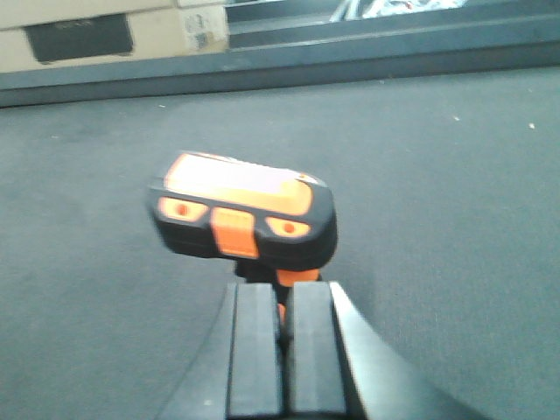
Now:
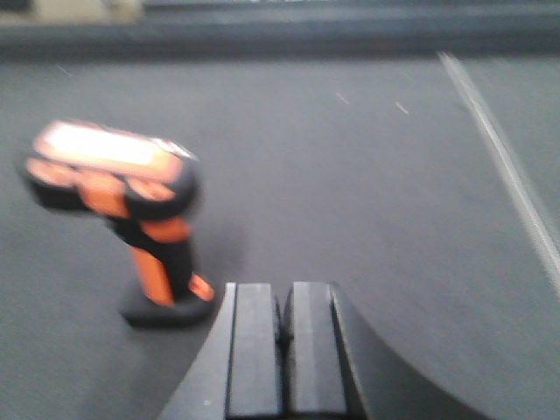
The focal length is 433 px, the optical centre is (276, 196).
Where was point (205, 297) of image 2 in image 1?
hidden
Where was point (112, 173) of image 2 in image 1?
[241, 208]
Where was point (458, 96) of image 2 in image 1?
out of view
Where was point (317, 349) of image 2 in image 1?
moved
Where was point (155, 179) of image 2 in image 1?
[288, 213]
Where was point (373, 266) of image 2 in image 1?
[533, 318]
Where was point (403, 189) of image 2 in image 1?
[553, 220]
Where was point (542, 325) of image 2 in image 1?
out of view
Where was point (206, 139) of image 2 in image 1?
[306, 166]
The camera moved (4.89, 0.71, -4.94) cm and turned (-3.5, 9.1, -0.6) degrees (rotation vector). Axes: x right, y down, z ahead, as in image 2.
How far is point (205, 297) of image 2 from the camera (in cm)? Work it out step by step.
Same point in image 1: hidden, so can't triangulate
Estimated depth ≈ 37.5 cm
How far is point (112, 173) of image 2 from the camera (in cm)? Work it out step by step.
Same point in image 1: (241, 208)
Lens distortion: small
Without the rotation = (241, 208) rotated by (3.5, -9.1, 0.6) degrees = (170, 181)
Shift in x = 170 - 112 = 58 px
Pixels from centre = 170 - 276 = -106 px
Depth = (focal length · move right - pixels from centre · move ahead) / shift = (433 · 4.89 - (-106) · (-4.94)) / 58 = (2117.37 - 523.64) / 58 = 1593.73 / 58 = 27.5 cm
